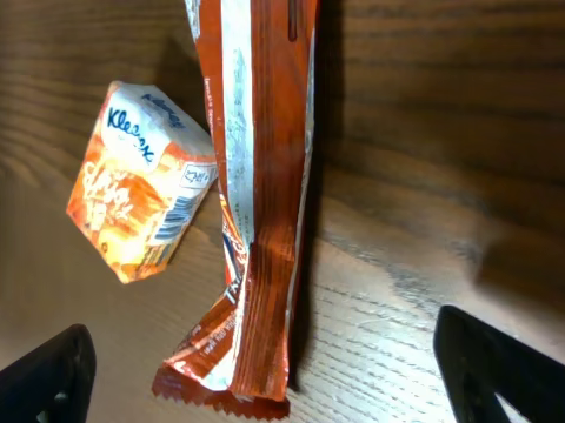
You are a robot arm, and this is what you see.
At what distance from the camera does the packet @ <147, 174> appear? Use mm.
approx. 143 millimetres
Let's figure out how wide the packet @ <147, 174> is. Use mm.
approx. 51 millimetres
